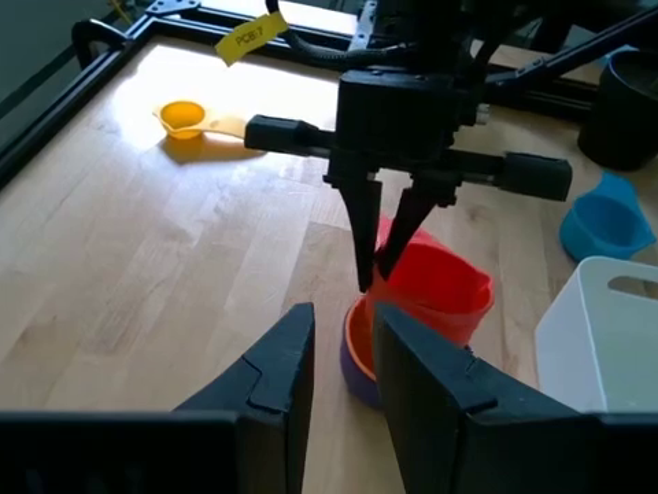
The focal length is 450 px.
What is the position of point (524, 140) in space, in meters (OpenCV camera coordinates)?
(0.245, -0.134, 0.573)

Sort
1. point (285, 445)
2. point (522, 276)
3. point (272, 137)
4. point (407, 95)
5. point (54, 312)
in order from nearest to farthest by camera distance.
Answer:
point (285, 445) → point (407, 95) → point (272, 137) → point (54, 312) → point (522, 276)

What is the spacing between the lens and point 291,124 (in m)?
0.262

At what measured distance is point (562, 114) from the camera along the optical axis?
0.611 m

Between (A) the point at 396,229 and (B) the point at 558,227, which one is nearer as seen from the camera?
(A) the point at 396,229

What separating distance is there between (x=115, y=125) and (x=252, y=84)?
0.183 meters

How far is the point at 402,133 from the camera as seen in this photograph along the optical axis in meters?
0.232

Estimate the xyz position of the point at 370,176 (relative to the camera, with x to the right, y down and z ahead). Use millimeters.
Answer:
(24, -41, 261)

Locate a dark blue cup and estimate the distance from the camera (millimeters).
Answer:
(351,380), 320 millimeters

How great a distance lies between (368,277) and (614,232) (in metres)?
0.303

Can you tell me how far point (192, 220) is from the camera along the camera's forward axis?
0.425 meters

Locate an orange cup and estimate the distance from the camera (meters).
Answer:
(357, 334), 0.308 meters

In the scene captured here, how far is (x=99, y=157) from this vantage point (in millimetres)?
463

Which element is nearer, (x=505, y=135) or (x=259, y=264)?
(x=259, y=264)

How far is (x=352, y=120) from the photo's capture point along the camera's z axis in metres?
0.237

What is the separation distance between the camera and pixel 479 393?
0.064 m

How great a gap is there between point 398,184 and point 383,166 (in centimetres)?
24.1

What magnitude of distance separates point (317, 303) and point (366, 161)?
0.542 feet

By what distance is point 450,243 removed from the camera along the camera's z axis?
1.462ft

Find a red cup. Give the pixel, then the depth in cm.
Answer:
(431, 287), 30.0 cm
